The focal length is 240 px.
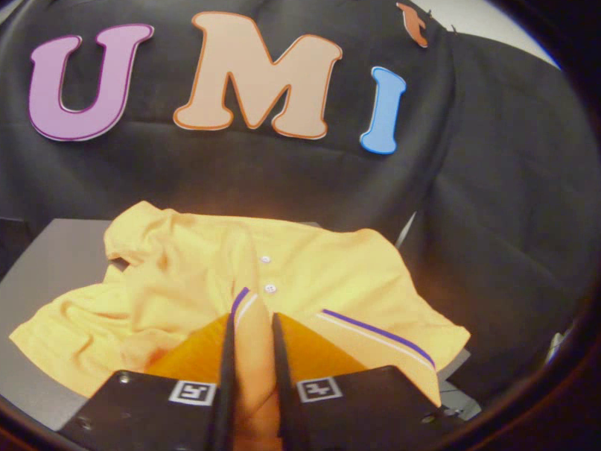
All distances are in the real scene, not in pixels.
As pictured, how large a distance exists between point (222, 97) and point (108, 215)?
37.5cm

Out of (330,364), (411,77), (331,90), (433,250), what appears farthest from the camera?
(433,250)

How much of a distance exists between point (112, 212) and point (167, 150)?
204 millimetres

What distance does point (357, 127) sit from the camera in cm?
57.1

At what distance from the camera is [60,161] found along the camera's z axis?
302 millimetres

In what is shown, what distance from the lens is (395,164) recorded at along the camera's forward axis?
70.9 centimetres

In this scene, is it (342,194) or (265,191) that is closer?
(265,191)

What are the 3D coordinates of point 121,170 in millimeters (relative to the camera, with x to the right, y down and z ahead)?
(-353, -128, 382)

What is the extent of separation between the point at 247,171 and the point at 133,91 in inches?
12.20

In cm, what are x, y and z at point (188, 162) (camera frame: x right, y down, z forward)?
(-22.2, -14.5, 43.7)

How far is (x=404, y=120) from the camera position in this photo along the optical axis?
0.649 meters

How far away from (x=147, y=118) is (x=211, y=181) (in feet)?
0.668

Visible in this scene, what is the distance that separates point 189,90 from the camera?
347 mm

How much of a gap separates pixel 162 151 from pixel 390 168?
0.631 m

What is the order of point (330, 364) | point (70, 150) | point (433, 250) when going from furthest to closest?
point (433, 250) > point (70, 150) > point (330, 364)

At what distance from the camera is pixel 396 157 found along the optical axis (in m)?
0.701

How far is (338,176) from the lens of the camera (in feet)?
2.048

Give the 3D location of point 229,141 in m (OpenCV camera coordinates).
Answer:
(-0.139, -0.195, 0.448)

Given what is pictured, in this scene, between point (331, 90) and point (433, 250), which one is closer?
point (331, 90)

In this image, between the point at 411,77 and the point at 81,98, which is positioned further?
the point at 411,77

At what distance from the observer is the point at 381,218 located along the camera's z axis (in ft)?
2.633

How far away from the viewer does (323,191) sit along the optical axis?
2.060 feet

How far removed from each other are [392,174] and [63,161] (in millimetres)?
884
